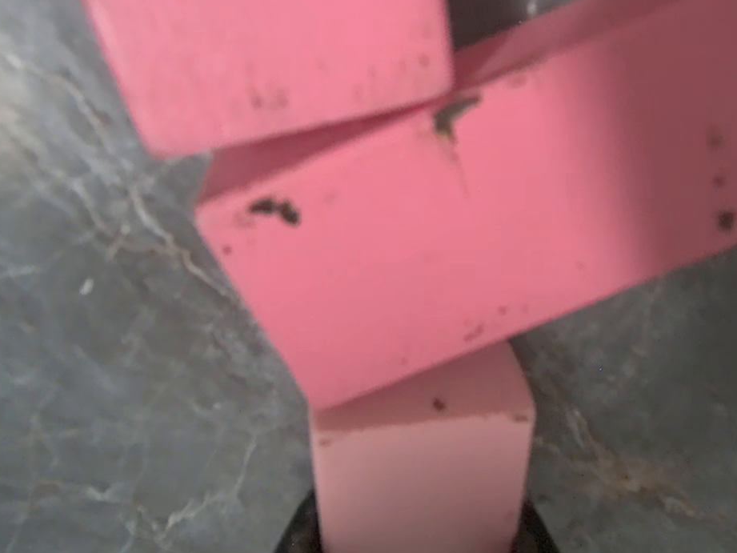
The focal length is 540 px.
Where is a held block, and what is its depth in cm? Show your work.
Location: (421, 486)
Edges: (320, 526), (523, 503)
Size in the image = sqrt((523 - 320)**2 + (526 - 503)**2) = 204 px
True size ~ 2.9 cm
Depth = focal length * true size / size in the image = 540 * 2.9 / 204 = 7.7 cm
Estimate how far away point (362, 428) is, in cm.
6.7
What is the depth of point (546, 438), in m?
0.094
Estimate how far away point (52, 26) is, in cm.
5.4
